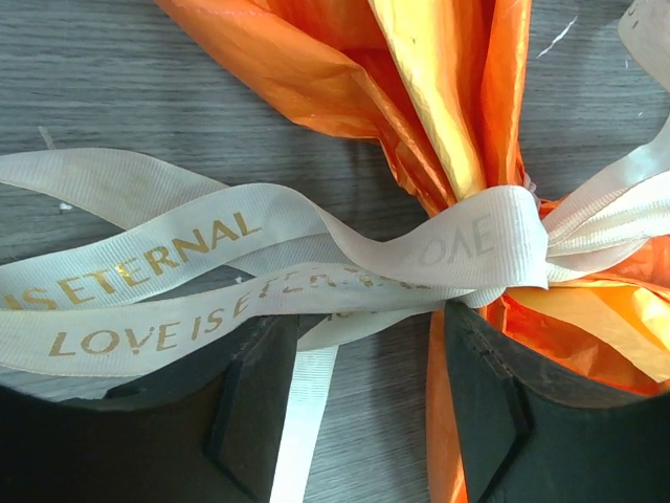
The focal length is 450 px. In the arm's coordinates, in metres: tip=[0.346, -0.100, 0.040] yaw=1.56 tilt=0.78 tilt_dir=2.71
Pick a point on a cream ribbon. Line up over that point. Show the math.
Cream ribbon: pixel (202, 225)
Spot straight below the gripper: (367, 308)
Gap right in the image ≈ -0.048 m
Gap up in the image ≈ 0.027 m
Image right, in the arm's axes = (cos(yaw), sin(yaw)) = (cos(1.56), sin(1.56)) = (0.011, 1.000)
Image up, in the arm's axes = (-sin(yaw), cos(yaw)) = (-1.000, 0.011)
Move = gap right × image right + gap up × image up = -0.048 × (0.011, 1.000) + 0.027 × (-1.000, 0.011) = (-0.028, -0.048) m
Target = tip + move = (0.346, -0.100) + (-0.028, -0.048) = (0.318, -0.148) m
Length of the move = √((-0.028)² + (-0.048)²) = 0.056 m
Already lined up (within 0.02 m)? 0.056 ≥ 0.02, so no
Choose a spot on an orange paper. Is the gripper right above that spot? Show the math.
Orange paper: pixel (411, 81)
Spot straight below the gripper: (367, 308)
Gap right in the image ≈ -0.001 m
Gap up in the image ≈ 0.065 m
Image right, in the arm's axes = (cos(yaw), sin(yaw)) = (cos(1.56), sin(1.56)) = (0.011, 1.000)
Image up, in the arm's axes = (-sin(yaw), cos(yaw)) = (-1.000, 0.011)
Move = gap right × image right + gap up × image up = -0.001 × (0.011, 1.000) + 0.065 × (-1.000, 0.011) = (-0.065, 0.000) m
Target = tip + move = (0.346, -0.100) + (-0.065, 0.000) = (0.281, -0.100) m
Length of the move = √((-0.065)² + 0.000²) = 0.065 m
Lined up (within 0.02 m)? 0.065 ≥ 0.02, so no
